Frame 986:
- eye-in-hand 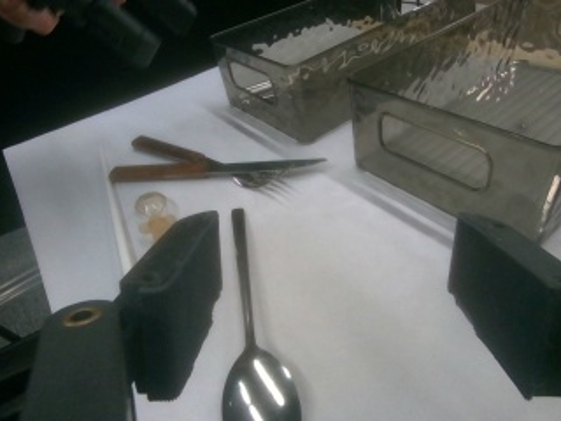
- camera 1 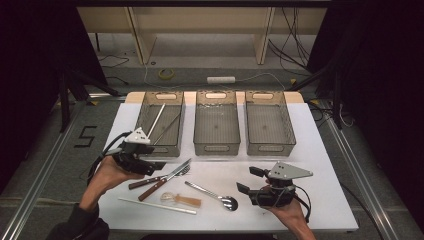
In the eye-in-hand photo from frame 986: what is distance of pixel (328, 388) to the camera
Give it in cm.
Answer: 19
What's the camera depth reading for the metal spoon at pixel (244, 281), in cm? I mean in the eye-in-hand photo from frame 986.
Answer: 24
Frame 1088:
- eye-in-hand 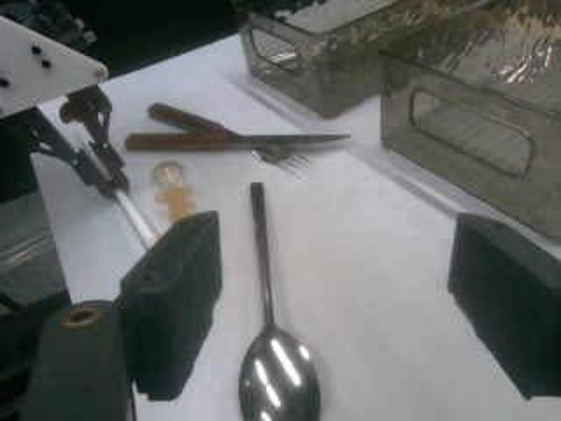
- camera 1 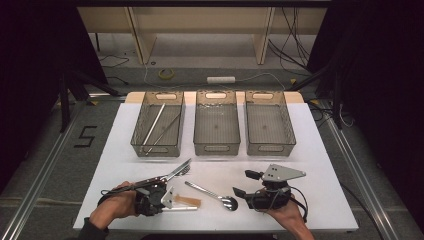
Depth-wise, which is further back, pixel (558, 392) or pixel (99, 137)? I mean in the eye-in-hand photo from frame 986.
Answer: pixel (99, 137)
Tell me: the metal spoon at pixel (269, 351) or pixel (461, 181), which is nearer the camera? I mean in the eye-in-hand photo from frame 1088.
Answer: metal spoon at pixel (269, 351)
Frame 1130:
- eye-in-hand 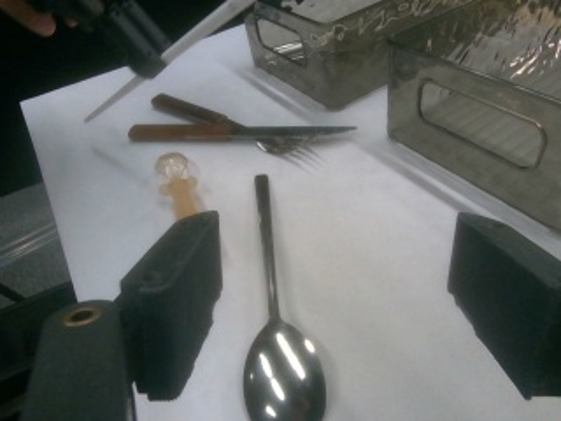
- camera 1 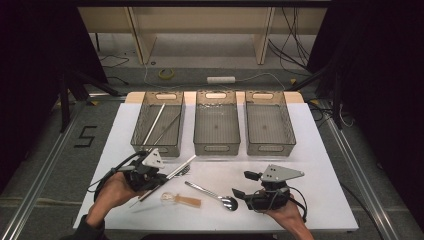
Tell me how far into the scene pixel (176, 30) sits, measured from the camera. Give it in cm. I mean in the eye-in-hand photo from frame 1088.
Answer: 116
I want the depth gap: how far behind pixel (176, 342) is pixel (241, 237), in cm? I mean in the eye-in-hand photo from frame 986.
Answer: 20
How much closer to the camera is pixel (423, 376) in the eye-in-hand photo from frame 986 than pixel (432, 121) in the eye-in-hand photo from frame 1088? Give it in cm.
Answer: 12
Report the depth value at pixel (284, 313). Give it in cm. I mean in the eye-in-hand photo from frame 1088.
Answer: 21
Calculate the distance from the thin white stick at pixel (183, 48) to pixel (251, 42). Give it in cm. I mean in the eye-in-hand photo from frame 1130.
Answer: 18
